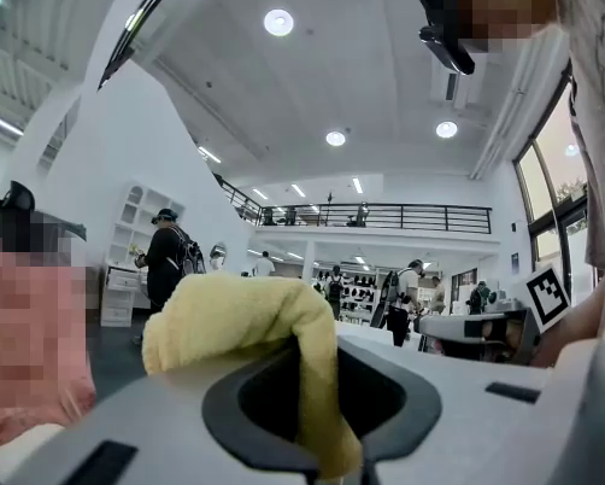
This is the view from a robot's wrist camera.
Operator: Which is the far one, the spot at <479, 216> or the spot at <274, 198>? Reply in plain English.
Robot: The spot at <274, 198>.
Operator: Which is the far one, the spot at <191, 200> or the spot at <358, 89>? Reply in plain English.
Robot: The spot at <358, 89>.
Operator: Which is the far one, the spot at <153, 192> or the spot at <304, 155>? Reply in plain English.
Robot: The spot at <304, 155>.
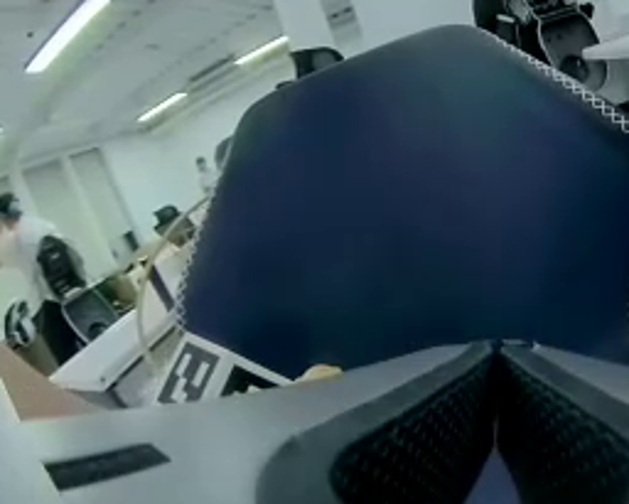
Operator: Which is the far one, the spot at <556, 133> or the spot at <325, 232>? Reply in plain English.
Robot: The spot at <325, 232>.
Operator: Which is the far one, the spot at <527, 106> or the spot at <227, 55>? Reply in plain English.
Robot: The spot at <227, 55>.
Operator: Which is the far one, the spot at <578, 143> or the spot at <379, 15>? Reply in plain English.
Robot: The spot at <379, 15>.
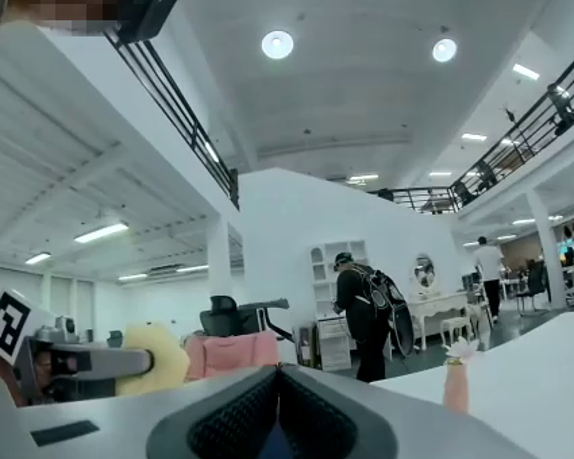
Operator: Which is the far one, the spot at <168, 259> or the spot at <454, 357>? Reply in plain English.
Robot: The spot at <168, 259>.
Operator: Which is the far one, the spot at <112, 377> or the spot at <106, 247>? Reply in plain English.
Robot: The spot at <106, 247>.
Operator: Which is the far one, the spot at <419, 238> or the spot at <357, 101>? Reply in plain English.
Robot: The spot at <357, 101>.
